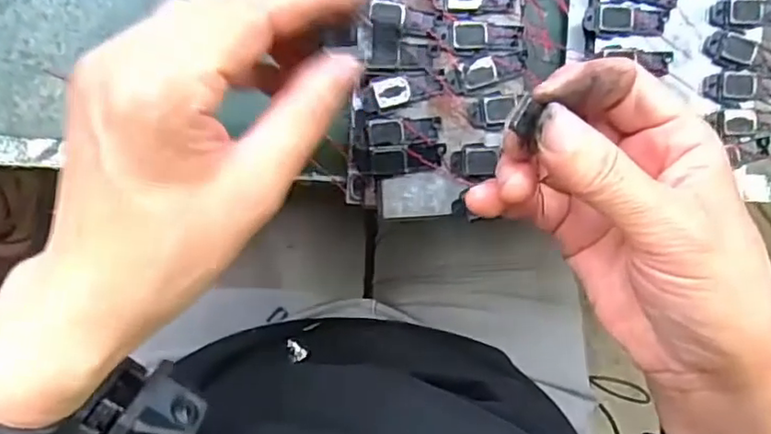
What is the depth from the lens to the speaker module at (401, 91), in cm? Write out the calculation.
Opposite edges: (362, 97), (441, 90)
Actual size parallel to the image plane ≈ 3.6 cm
Size in pixels = √((441 - 362)² + (97 - 90)²) = 79 px
Focal length ≈ 620 px
Distance = focal length × actual size / size in pixels = 620 × 3.6 / 79 = 28.3 cm
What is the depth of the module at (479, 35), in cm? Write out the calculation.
Opposite edges: (437, 32), (521, 36)
Actual size parallel to the image plane ≈ 3.9 cm
Size in pixels = √((521 - 437)² + (36 - 32)²) = 84 px
Distance = focal length × actual size / size in pixels = 620 × 3.9 / 84 = 28.8 cm
